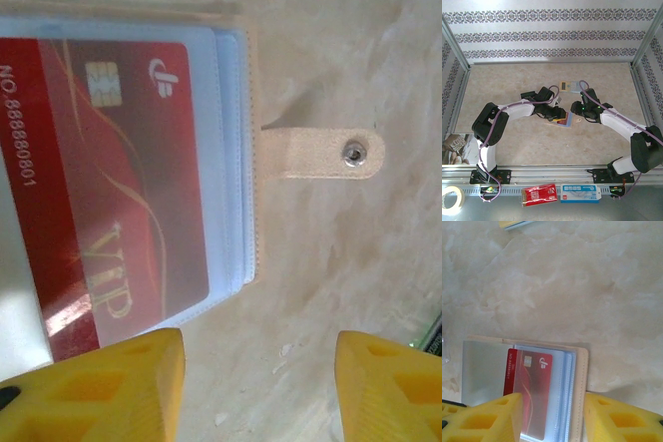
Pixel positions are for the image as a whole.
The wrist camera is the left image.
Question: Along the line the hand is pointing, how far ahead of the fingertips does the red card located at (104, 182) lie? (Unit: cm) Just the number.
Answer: 2.9

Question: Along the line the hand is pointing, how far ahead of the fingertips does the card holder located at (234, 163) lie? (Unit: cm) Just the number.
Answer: 6.3

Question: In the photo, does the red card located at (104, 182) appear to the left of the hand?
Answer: yes

